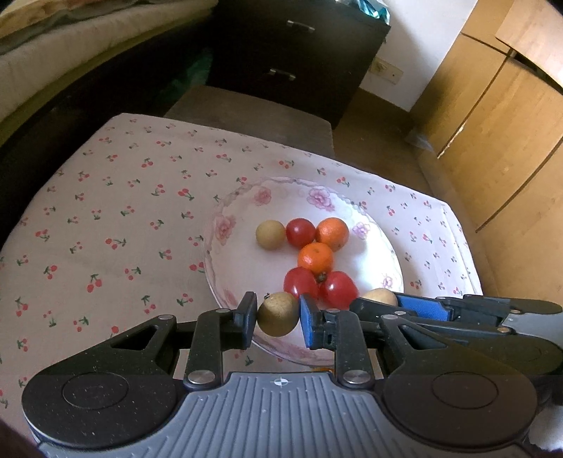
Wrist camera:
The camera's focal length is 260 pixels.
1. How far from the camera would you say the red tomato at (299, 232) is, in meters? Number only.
0.238
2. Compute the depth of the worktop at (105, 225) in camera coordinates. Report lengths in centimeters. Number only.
20.3
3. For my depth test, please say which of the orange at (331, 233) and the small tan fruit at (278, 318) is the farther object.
orange
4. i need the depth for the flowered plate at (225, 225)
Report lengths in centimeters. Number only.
22.0
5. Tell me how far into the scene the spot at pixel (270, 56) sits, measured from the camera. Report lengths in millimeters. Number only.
756
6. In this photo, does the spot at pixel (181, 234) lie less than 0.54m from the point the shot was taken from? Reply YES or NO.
YES
